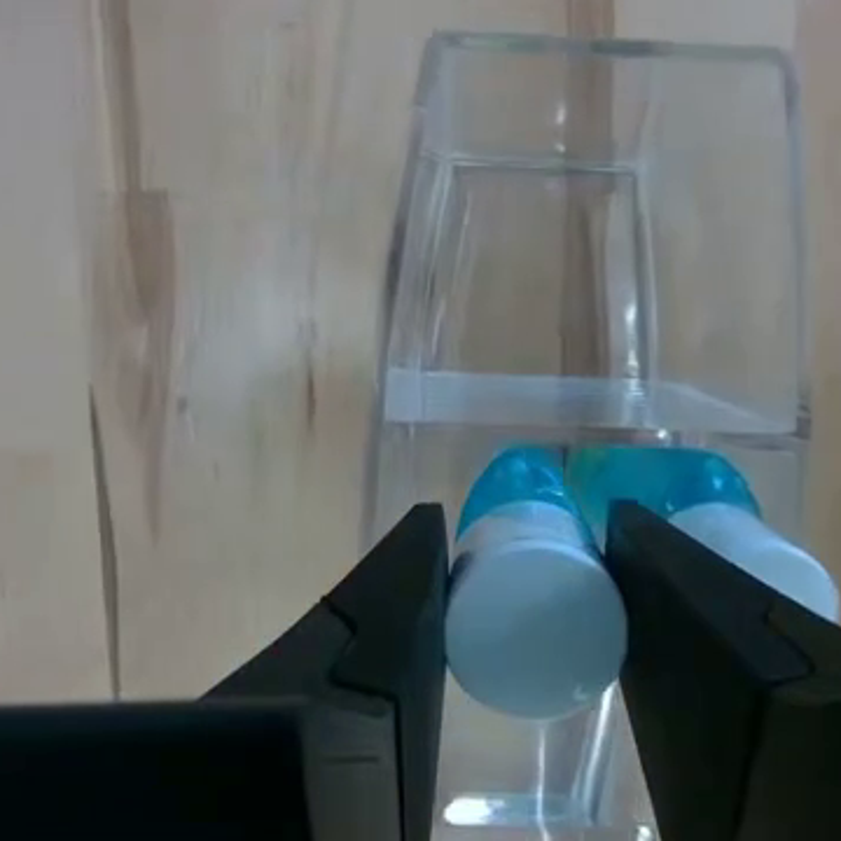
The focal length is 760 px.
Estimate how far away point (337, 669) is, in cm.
6.2
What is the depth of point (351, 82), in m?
0.186
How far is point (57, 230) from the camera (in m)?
0.188
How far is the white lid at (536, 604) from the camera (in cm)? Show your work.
Actual span ≈ 2.1 cm
Edges: (536, 538), (536, 718)
Span in pixels = 718 - 538 = 180 px
Distance = focal length * actual span / span in pixels = 760 * 2.1 / 180 = 8.9 cm
